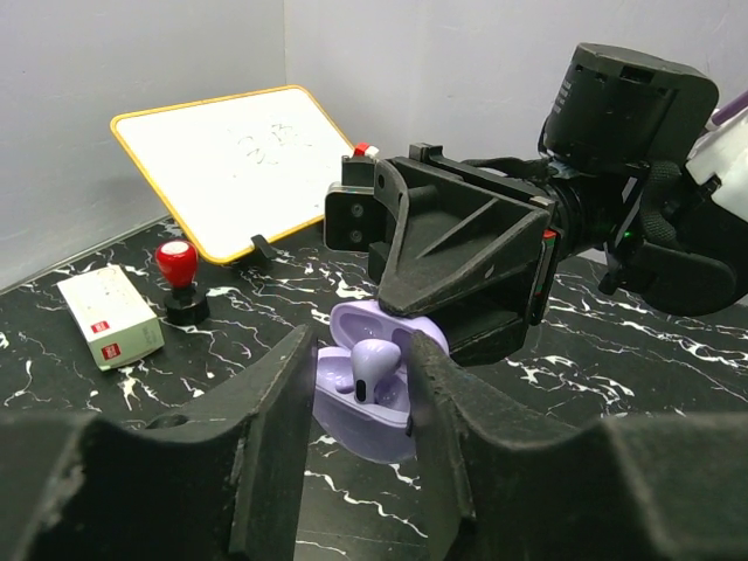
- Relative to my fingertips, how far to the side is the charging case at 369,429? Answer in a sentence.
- My estimate is 0.3 cm to the right.
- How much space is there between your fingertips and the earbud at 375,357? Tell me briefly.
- 0.7 cm in a straight line.
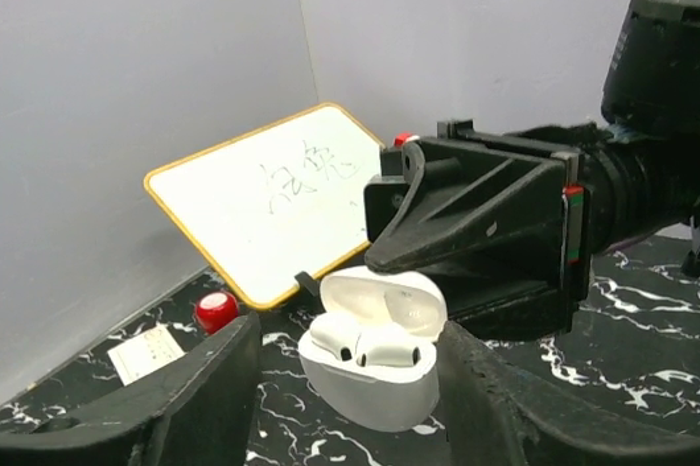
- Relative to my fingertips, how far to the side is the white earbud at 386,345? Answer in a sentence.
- My estimate is 1.2 cm to the right.
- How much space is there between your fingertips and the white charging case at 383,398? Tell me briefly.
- 2.5 cm in a straight line.
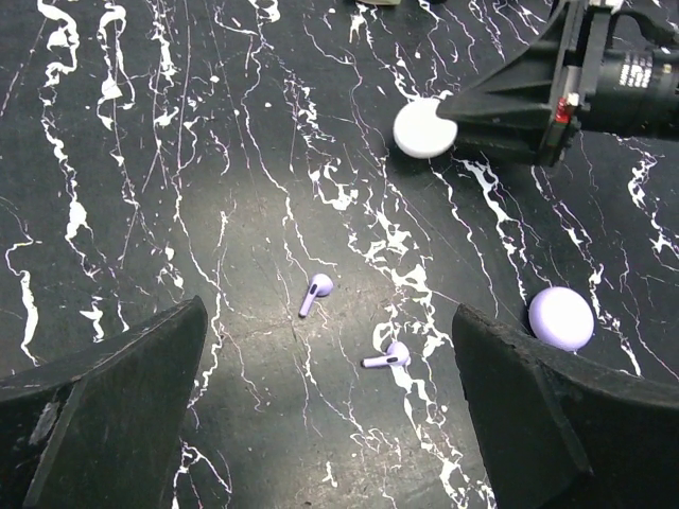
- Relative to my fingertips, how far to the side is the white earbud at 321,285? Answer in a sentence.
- My estimate is 0.6 cm to the left.
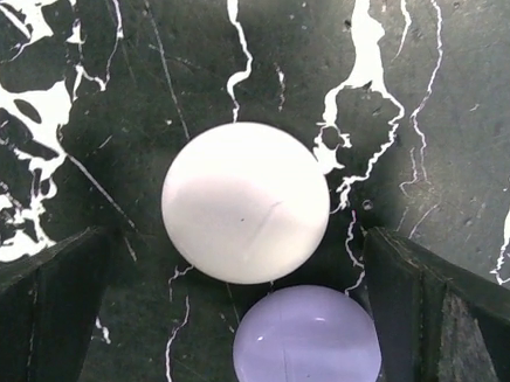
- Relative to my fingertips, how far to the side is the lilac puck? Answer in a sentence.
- My estimate is 2.2 cm to the right.
